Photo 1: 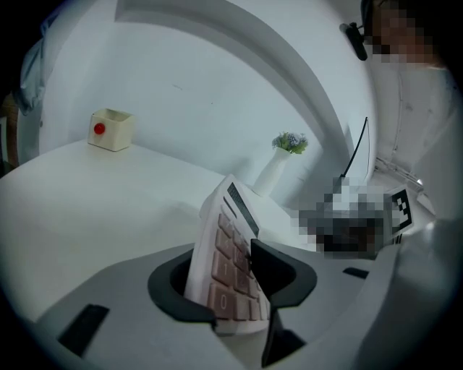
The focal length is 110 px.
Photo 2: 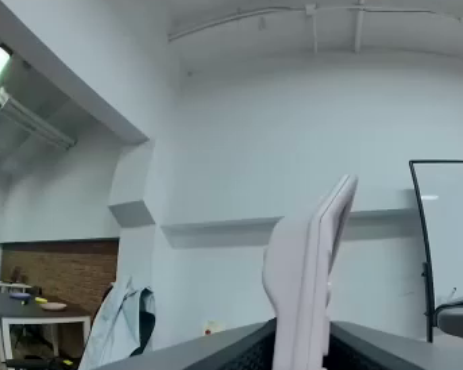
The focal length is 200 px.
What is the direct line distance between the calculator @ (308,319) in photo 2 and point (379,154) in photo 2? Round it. 139cm
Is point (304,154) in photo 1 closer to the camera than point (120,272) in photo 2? yep
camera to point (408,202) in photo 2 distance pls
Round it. 89cm
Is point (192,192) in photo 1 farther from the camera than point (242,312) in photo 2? nope
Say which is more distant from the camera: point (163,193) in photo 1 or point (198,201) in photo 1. point (198,201) in photo 1
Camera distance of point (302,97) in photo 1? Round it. 53cm
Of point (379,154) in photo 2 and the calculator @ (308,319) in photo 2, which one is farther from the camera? point (379,154) in photo 2
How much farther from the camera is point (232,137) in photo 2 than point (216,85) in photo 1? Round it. 120cm
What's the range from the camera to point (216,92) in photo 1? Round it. 42cm
